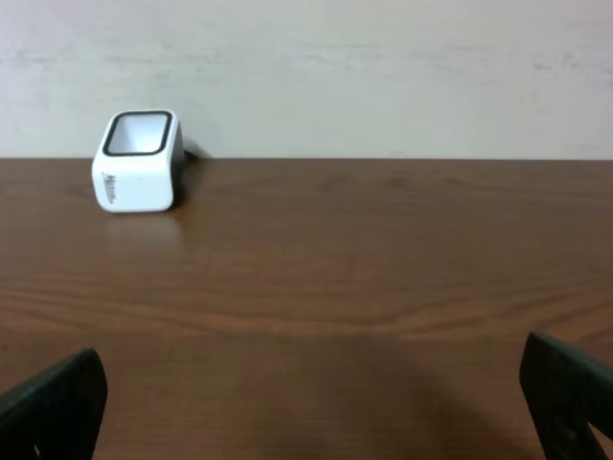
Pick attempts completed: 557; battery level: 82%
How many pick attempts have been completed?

557 pick attempts.

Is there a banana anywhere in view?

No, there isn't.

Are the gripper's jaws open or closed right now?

The gripper is open, with its two black fingers wide apart.

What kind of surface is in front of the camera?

A dark brown wood-grain surface.

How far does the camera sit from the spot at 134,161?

~44.9 centimeters.

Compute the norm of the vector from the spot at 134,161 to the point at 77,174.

~18.1 centimeters.

